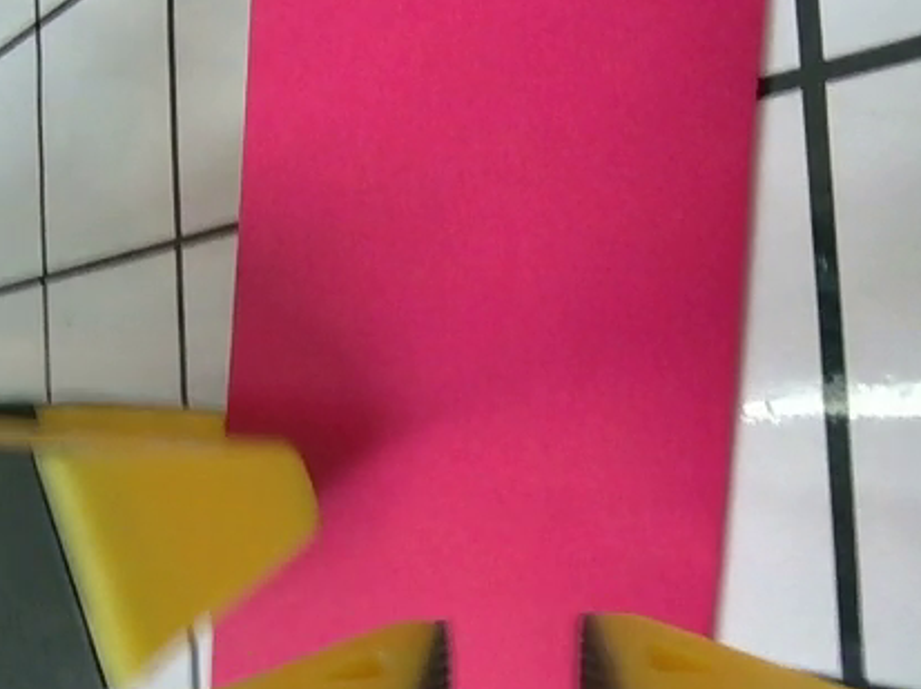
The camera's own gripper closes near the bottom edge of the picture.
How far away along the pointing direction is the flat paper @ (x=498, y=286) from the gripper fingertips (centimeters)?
Along the gripper's pointing direction, the flat paper @ (x=498, y=286) lies ahead of the fingertips by 7.8cm.
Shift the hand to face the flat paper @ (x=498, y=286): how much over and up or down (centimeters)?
To point right at the flat paper @ (x=498, y=286), I need to shift 0.2cm to the left and 1.0cm up.
